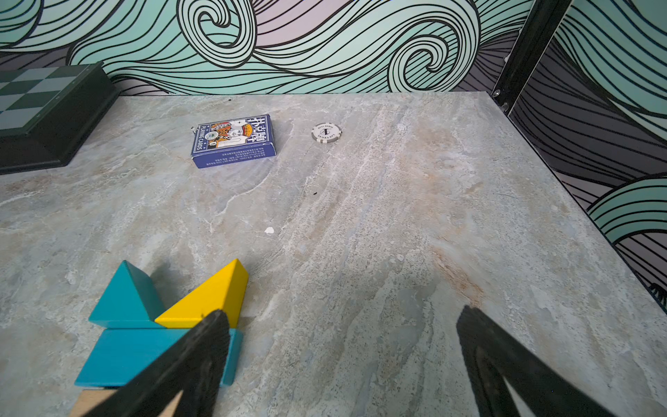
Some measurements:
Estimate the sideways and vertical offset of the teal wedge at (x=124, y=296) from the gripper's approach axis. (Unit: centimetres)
You'd move 14.6 centimetres to the left and 3.3 centimetres down.
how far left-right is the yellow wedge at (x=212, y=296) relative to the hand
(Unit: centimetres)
Roughly 8.8 centimetres to the left.
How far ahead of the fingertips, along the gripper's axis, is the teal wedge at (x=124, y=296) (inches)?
Close to 2.0 inches.
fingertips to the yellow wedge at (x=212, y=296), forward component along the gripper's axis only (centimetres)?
About 5.5 centimetres along the axis.
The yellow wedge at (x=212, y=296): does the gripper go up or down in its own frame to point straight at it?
Go down.
